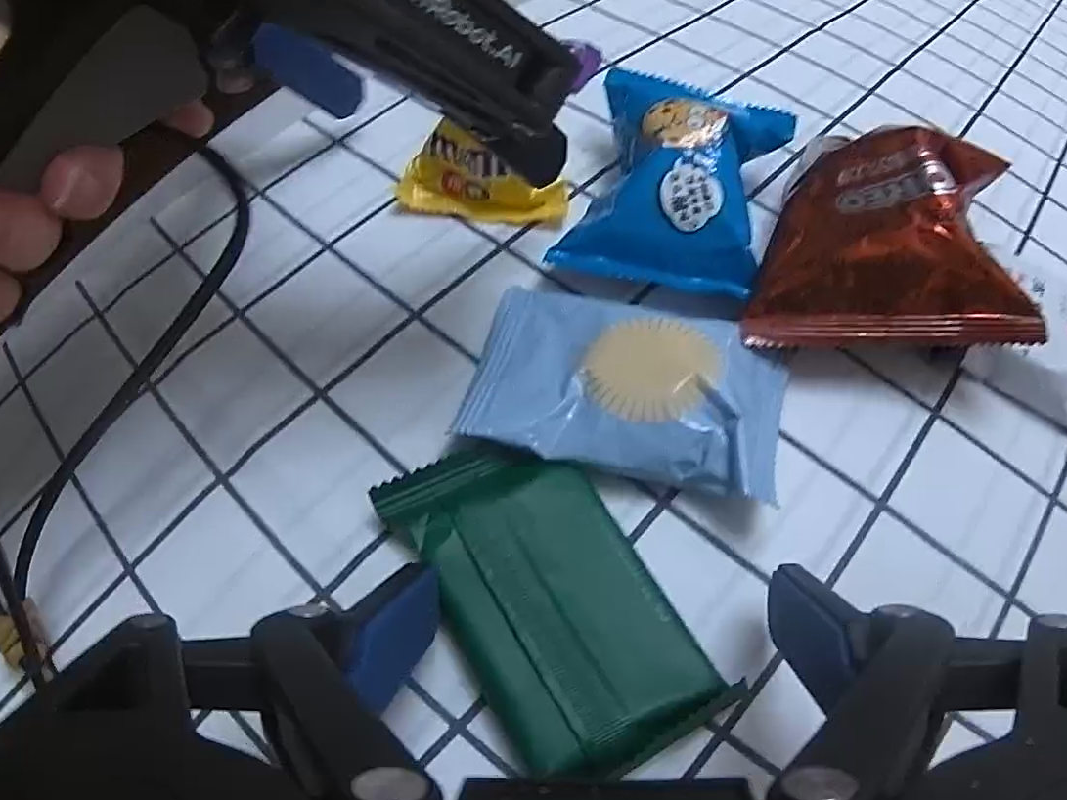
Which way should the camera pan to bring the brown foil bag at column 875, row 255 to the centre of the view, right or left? right
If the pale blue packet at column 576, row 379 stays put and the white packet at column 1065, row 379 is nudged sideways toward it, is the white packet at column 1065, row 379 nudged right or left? left
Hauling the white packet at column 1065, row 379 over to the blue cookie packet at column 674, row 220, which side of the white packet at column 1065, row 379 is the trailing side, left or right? right
